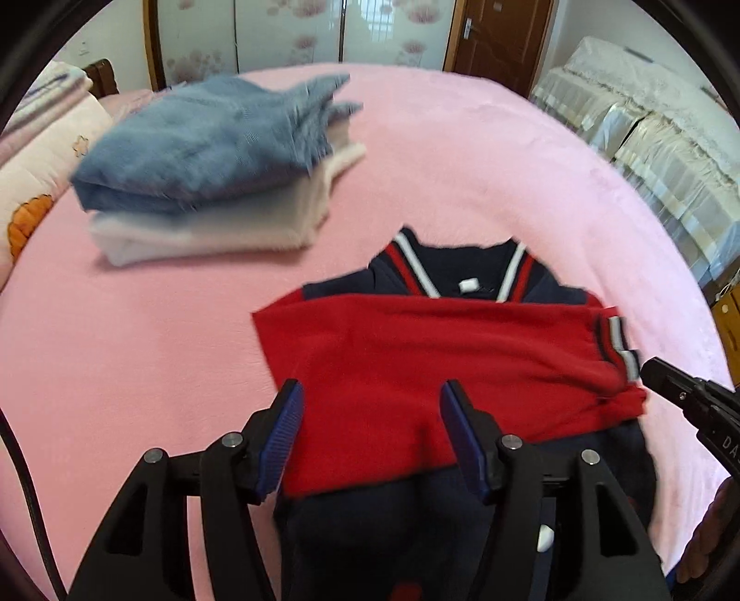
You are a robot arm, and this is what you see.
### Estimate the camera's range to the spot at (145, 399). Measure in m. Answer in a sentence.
In this image, the depth of the spot at (145, 399) is roughly 0.151 m.

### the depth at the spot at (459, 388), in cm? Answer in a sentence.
The camera sees the spot at (459, 388) at a depth of 10.4 cm.

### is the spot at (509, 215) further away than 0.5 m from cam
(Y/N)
N.

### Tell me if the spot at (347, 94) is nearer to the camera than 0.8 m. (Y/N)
Y.

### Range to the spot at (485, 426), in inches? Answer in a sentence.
The spot at (485, 426) has a depth from the camera of 3.2 in.

